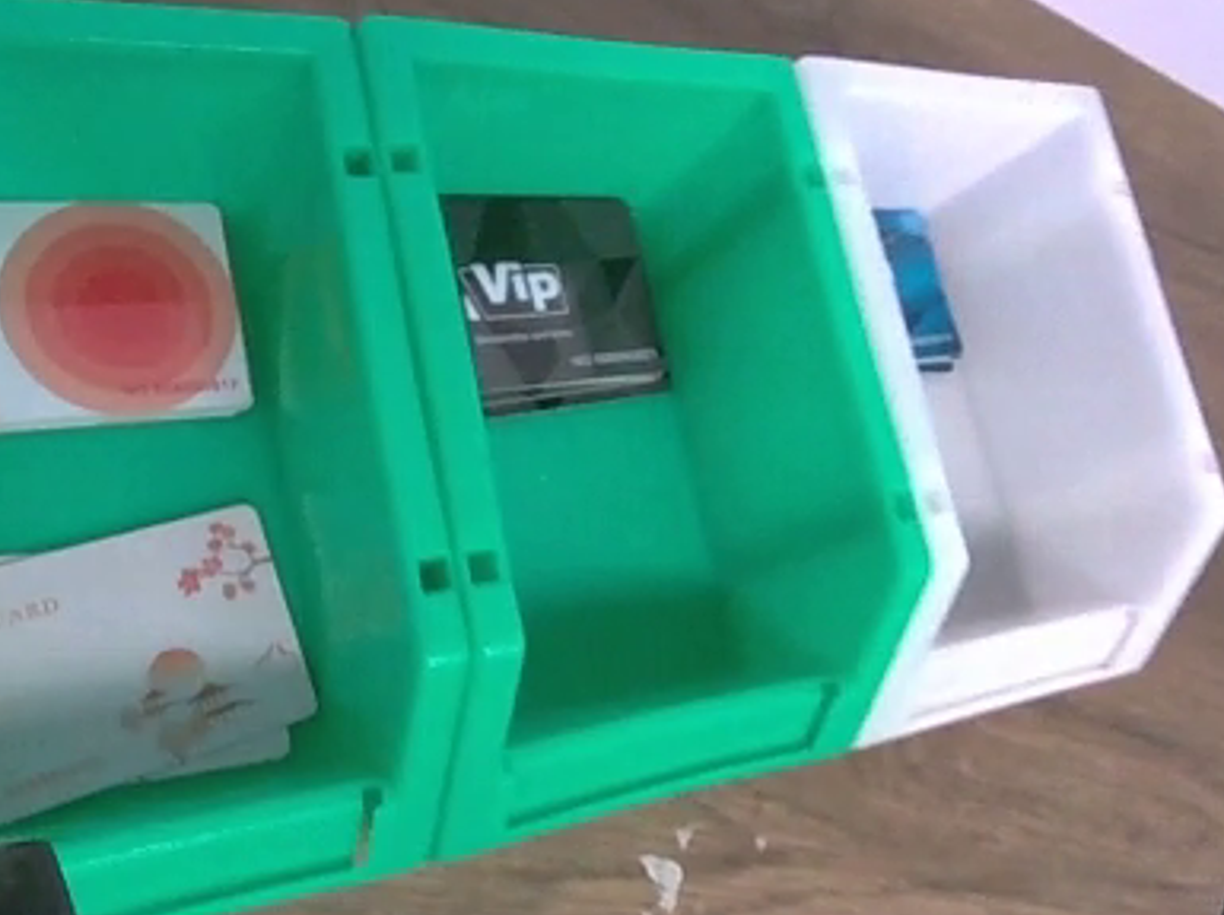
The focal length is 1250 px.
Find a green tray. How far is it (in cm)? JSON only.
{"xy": [688, 567], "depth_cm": 36.0}
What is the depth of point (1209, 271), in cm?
52.9
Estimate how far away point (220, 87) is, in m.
0.266
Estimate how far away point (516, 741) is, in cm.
27.8
